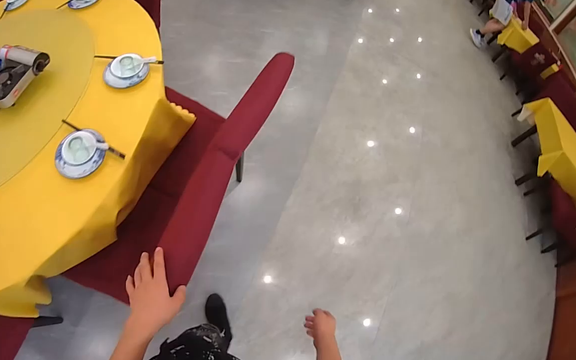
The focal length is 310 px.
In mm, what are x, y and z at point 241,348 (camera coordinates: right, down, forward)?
(-203, 803, 1305)

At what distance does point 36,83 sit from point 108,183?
1.669 feet

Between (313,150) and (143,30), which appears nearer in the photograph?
(143,30)

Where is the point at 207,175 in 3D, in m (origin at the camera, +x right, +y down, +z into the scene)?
(-0.166, -0.010, 0.625)

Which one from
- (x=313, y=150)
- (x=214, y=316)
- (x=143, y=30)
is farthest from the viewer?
(x=313, y=150)

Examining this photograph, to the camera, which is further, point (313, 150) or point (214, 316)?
point (313, 150)

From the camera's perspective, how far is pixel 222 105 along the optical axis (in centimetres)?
200.3

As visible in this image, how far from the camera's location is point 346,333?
1563 millimetres

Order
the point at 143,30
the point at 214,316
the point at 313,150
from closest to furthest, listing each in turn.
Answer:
the point at 143,30, the point at 214,316, the point at 313,150

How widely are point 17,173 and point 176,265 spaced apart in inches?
26.14

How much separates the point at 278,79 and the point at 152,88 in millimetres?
415

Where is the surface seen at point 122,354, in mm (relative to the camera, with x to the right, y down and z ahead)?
(-247, 267, 366)

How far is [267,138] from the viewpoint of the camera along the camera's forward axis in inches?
72.94

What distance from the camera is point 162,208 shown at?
105.3 cm

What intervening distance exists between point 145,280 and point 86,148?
46.7 cm

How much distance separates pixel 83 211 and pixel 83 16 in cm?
92.5

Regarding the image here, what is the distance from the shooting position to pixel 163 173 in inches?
43.17

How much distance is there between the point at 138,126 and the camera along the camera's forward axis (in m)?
0.83

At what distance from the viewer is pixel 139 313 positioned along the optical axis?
42.2cm

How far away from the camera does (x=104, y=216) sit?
716 mm

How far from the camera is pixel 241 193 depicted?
5.368ft

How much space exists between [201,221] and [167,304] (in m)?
0.18
